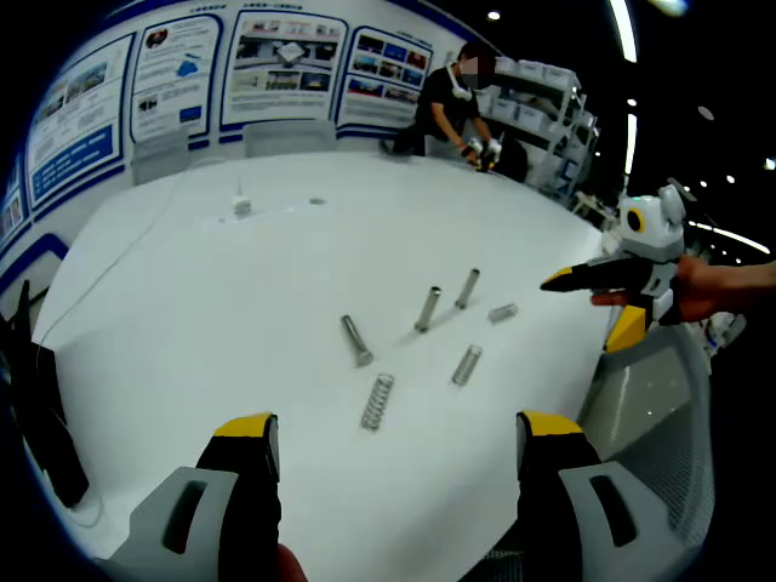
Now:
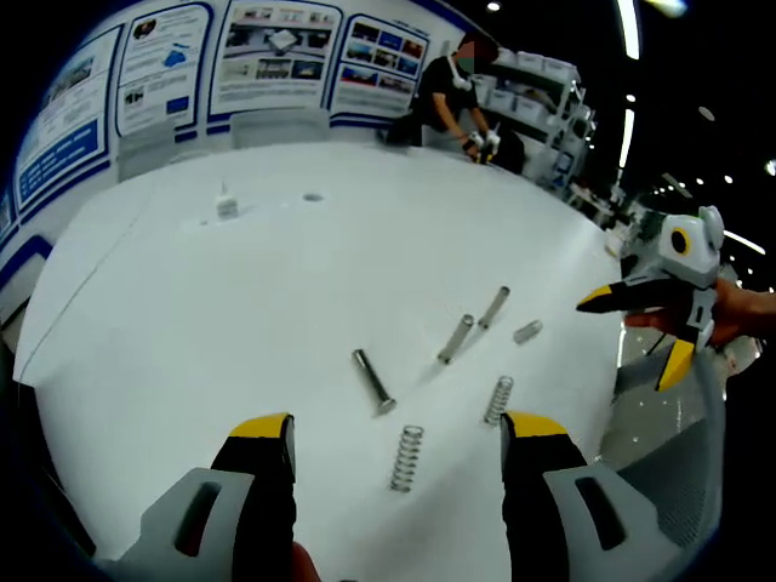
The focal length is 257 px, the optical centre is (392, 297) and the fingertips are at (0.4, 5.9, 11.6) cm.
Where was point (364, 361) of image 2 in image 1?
[349, 325]
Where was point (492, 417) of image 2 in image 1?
[460, 378]
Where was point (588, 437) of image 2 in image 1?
[564, 411]
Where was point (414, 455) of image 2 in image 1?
[383, 399]
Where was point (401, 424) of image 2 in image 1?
[376, 374]
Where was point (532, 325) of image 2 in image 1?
[508, 307]
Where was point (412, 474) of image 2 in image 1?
[381, 414]
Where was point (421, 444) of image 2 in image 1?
[391, 390]
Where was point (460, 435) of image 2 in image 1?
[429, 391]
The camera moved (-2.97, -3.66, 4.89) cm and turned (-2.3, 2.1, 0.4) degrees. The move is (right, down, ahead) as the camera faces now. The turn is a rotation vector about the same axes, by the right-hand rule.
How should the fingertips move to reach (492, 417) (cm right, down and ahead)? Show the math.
In image 1: (460, 378)
Lens distortion: too large to triangulate
Depth by eye ~ 19.9 cm
Right of the camera ~ 8.9 cm
Down from the camera ~ 10.7 cm
Offset = (right, down, depth) - fingertips = (8.9, 10.7, 19.9) - (0.4, 5.9, 11.6) = (8.5, 4.8, 8.3) cm
Would the fingertips close on that exact spot? no
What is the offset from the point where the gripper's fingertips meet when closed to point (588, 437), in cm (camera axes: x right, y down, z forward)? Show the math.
In image 1: (564, 411)
Lens distortion: too large to triangulate
Depth by eye ~ 19.5 cm
Right of the camera ~ 22.2 cm
Down from the camera ~ 15.9 cm
Offset = (right, down, depth) - fingertips = (22.2, 15.9, 19.5) - (0.4, 5.9, 11.6) = (21.8, 10.0, 7.9) cm
Would the fingertips close on that exact spot? no
